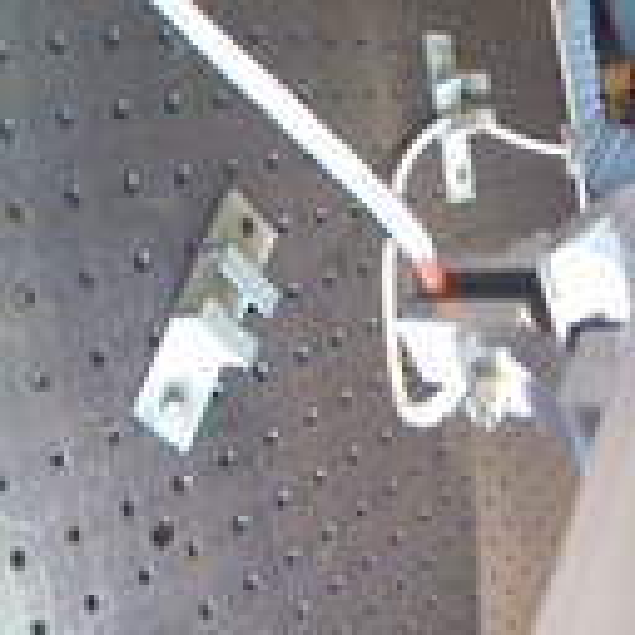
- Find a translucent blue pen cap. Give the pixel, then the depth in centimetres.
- can't see any translucent blue pen cap
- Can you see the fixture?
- yes
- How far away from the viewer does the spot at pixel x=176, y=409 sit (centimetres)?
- 20.7 cm
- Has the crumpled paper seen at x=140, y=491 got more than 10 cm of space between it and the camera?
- not in the image
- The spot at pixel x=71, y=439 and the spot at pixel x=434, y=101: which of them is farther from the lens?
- the spot at pixel x=434, y=101
